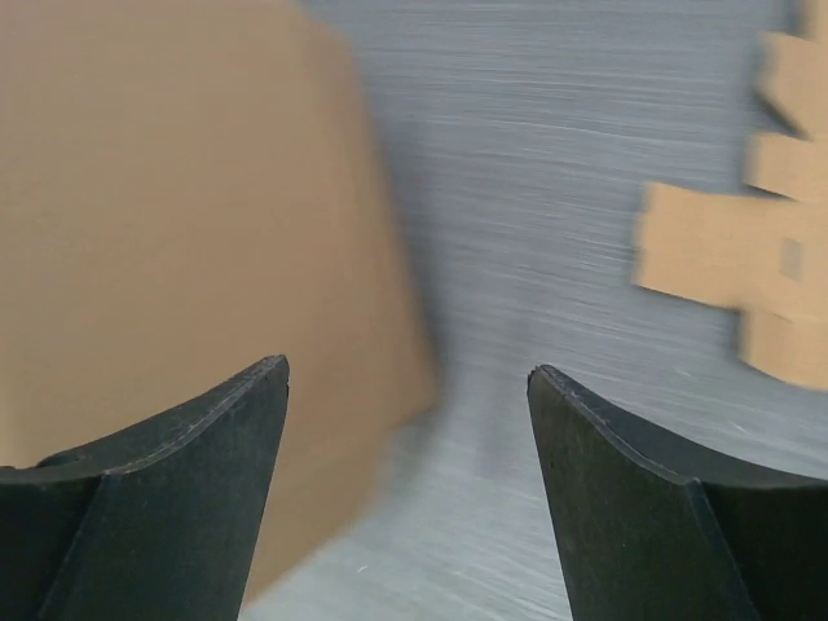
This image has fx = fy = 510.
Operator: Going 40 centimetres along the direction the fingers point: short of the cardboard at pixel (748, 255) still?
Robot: No.
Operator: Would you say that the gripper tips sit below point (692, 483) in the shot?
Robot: No.
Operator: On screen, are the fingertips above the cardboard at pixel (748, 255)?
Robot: No.
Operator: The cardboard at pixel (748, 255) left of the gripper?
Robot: No.
